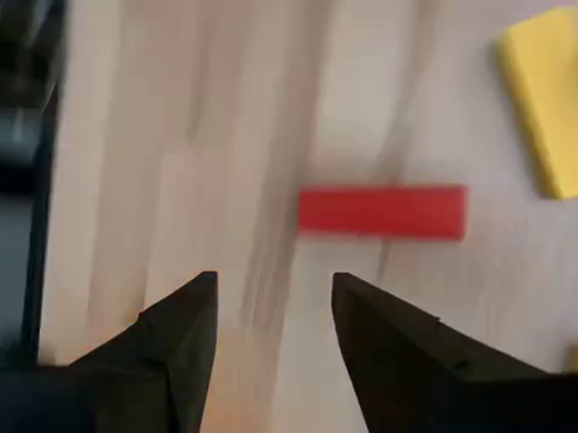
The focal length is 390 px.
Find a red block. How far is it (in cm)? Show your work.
Pixel: (379, 211)
Edge pixels: (299, 212), (466, 212)
Span in the image = 466 - 299 = 167 px
True span: about 7.5 cm
Distance = focal length * true span / span in the image = 390 * 7.5 / 167 = 17.5 cm
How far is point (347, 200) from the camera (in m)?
0.190
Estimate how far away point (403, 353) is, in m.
0.071
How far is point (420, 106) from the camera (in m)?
0.189
